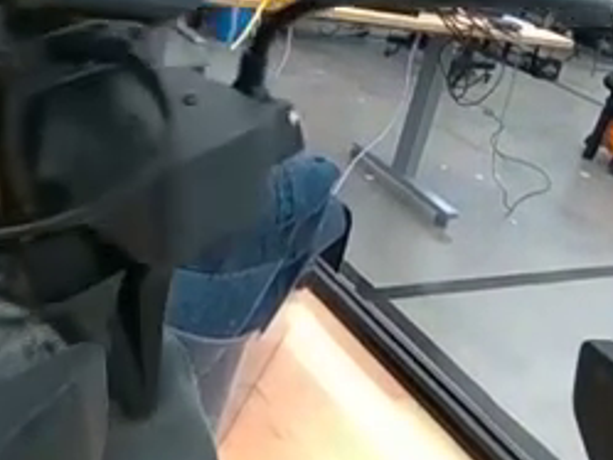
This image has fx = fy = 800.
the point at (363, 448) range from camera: 0.538 meters
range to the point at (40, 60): 0.215 meters
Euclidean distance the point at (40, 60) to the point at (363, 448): 0.393 meters
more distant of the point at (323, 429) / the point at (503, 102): the point at (503, 102)
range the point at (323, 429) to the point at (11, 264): 0.360 meters
